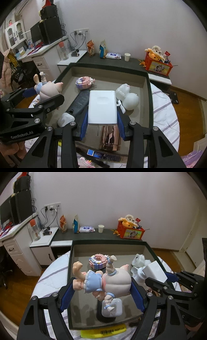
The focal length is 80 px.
### Which lies at a shorter distance from the camera: the block model at (84, 82) or the white plush toy at (128, 98)?
It's the white plush toy.

### How far off is the doll at (47, 90) from whoever took this picture?
4.1 inches or so.

### Which sits closer to the camera, the point at (137, 103) or the point at (165, 90), in this frame?
The point at (137, 103) is in front.

### distance camera the point at (37, 66)
I'd say 32.4 inches.

### farther from camera: the point at (110, 109) or the tray at (150, 98)?
The tray at (150, 98), by depth.

### distance from camera to the point at (107, 74)?
The camera is 10.7 inches from the point at (107, 74).

### i need the depth for the point at (90, 140)
The depth is 6.4 inches.

